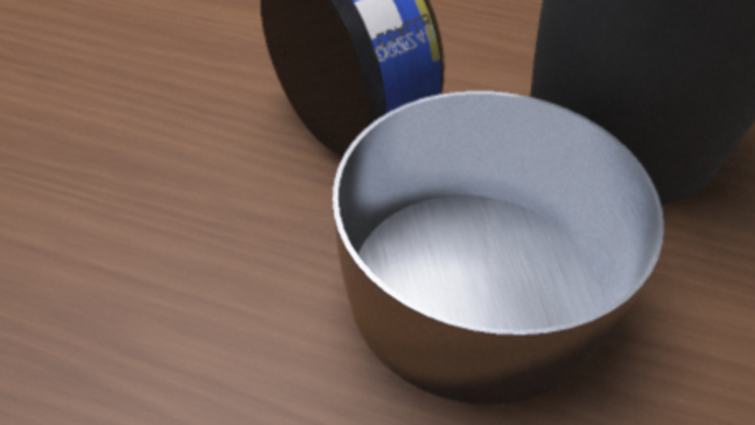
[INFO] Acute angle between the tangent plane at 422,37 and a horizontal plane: 57 degrees
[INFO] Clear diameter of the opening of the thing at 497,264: 10.0 cm
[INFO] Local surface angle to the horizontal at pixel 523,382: 82 degrees
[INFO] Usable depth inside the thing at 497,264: 4.8 cm
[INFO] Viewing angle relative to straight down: 42 degrees
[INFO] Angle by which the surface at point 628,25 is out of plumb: 1 degree
